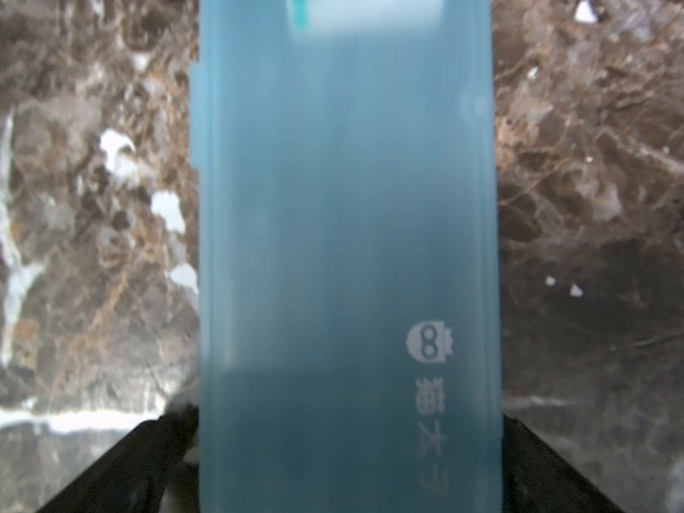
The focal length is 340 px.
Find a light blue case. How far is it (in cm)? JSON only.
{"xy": [341, 120], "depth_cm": 9.8}
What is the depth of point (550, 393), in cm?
9.5
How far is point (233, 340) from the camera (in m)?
0.095
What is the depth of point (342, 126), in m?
0.098
